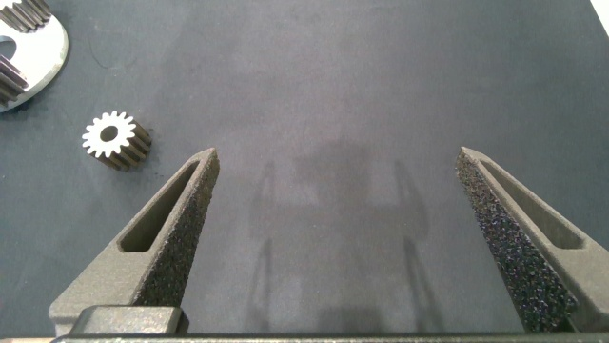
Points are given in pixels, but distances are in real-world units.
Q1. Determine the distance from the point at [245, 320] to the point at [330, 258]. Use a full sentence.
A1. The estimated distance from the point at [330, 258] to the point at [245, 320] is 7.0 cm.

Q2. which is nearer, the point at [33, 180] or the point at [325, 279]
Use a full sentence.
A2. The nearer to the camera, of the point at [33, 180] and the point at [325, 279], is the point at [325, 279].

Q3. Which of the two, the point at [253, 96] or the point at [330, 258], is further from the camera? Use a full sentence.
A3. Measured from the camera, the farther of the point at [253, 96] and the point at [330, 258] is the point at [253, 96].

